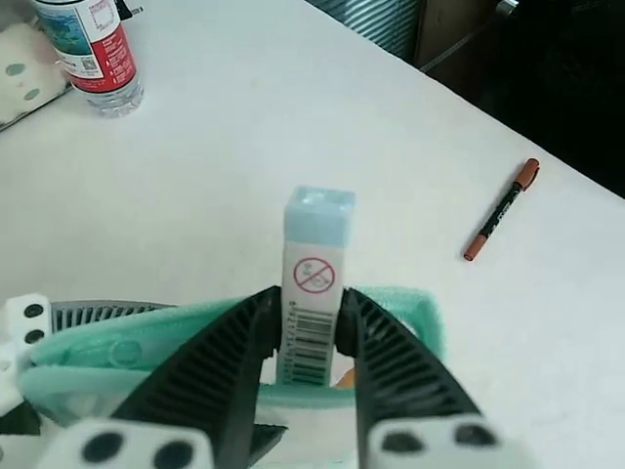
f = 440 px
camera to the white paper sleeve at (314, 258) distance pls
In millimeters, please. ~124 mm
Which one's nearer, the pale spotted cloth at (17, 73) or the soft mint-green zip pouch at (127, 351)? the soft mint-green zip pouch
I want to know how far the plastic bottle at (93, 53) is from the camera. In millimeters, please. ~384 mm
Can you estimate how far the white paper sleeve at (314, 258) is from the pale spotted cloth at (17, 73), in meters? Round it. ~0.43 m
